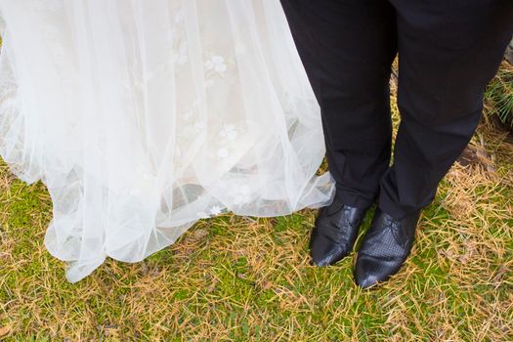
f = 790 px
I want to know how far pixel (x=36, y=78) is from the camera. 169cm
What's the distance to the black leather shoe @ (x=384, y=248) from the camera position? 166cm
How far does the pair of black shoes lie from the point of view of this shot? 167cm
